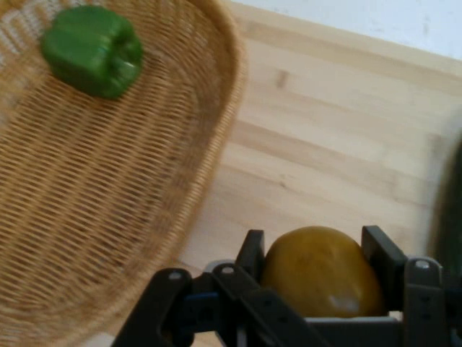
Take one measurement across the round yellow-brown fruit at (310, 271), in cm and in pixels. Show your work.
Real size ≈ 4.0 cm
Endpoints: (263, 271), (373, 271)
Size in pixels = 373 − 263 = 110 px
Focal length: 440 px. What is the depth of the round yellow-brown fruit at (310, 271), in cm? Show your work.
Distance = focal length × real size ÷ size in pixels = 440 × 4.0 ÷ 110 = 16.0 cm
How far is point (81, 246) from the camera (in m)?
0.354
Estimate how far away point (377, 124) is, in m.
0.397
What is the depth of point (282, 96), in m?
0.417
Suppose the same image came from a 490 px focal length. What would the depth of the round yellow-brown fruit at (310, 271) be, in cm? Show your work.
Distance = focal length × real size ÷ size in pixels = 490 × 4.0 ÷ 110 = 17.8 cm
